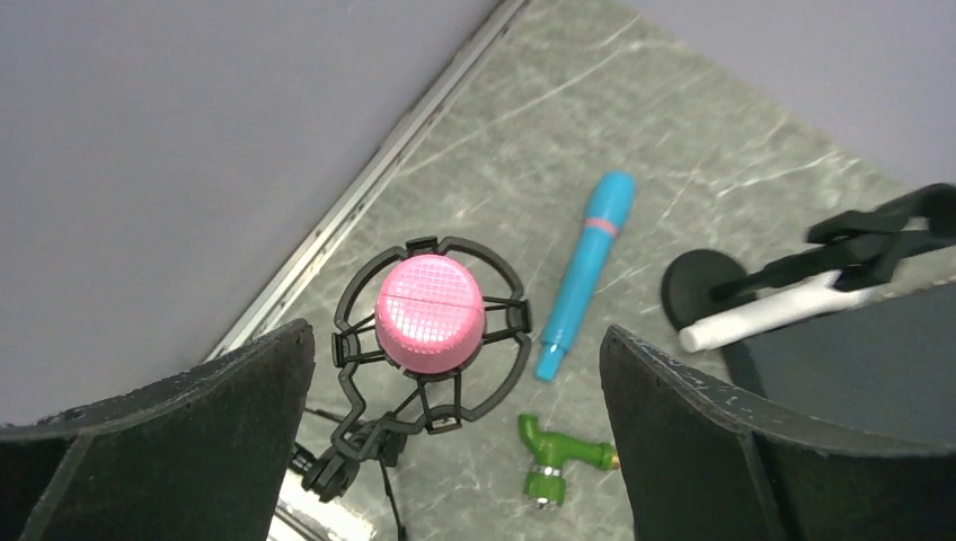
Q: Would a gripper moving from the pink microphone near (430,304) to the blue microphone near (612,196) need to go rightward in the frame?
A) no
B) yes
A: B
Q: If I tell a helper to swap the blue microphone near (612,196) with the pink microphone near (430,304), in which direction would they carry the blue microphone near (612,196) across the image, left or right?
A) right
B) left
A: B
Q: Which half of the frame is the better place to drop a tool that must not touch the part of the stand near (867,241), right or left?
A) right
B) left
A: B
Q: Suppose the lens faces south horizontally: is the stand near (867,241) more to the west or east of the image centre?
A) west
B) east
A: A
